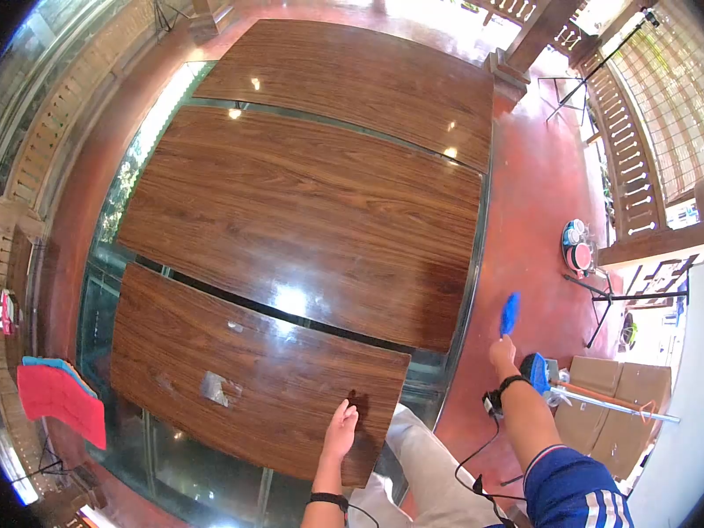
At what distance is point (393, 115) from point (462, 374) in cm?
113.0

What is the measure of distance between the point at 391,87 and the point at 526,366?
1360 millimetres

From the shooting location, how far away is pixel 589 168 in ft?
4.036

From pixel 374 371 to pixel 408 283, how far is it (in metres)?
0.260

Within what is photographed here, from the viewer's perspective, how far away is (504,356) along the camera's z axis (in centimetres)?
54.5

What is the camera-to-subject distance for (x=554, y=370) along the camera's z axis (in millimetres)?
1018

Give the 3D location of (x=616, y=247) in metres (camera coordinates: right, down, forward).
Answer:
(1.535, -0.094, 0.992)

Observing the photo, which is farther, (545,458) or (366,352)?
(366,352)

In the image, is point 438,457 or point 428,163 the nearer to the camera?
point 438,457

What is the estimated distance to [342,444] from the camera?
46.6cm

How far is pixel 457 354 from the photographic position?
111.3 cm

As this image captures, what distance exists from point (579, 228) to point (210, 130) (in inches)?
71.01

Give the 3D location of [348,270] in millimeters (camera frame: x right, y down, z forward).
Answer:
(-9, 18, 722)

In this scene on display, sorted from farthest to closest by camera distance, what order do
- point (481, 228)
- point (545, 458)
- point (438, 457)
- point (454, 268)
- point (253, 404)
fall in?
point (481, 228), point (454, 268), point (253, 404), point (438, 457), point (545, 458)

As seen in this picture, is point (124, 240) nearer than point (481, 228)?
Yes

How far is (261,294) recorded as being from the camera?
712mm

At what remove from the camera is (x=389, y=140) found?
788 mm

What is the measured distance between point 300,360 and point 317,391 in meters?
0.098

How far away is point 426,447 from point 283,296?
565 mm

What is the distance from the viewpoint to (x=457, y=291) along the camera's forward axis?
75.1cm

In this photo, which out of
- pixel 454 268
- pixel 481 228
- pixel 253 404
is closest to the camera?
pixel 253 404

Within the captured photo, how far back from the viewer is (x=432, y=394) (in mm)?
1075

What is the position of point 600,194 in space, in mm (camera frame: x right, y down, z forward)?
(1741, -490, 1233)
